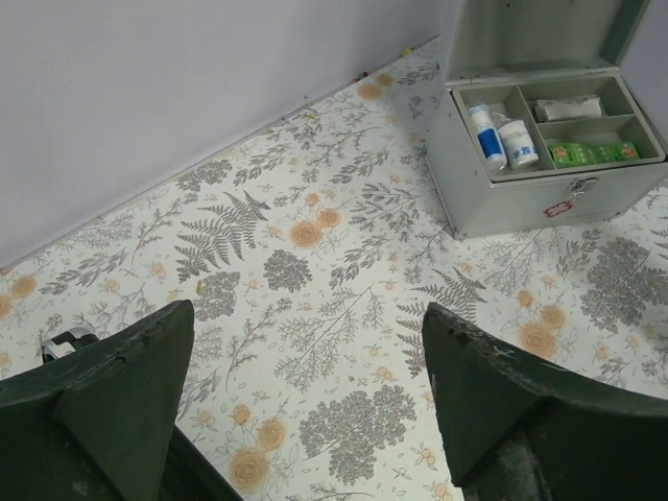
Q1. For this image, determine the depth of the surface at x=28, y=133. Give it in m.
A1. 0.446 meters

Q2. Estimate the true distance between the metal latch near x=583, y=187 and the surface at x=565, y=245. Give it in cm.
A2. 10.4 centimeters

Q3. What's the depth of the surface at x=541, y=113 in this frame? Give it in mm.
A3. 598 millimeters

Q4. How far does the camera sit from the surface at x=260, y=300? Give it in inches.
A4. 21.4 inches

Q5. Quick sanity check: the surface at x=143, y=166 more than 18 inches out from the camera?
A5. yes

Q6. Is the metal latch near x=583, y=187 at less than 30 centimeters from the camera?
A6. no

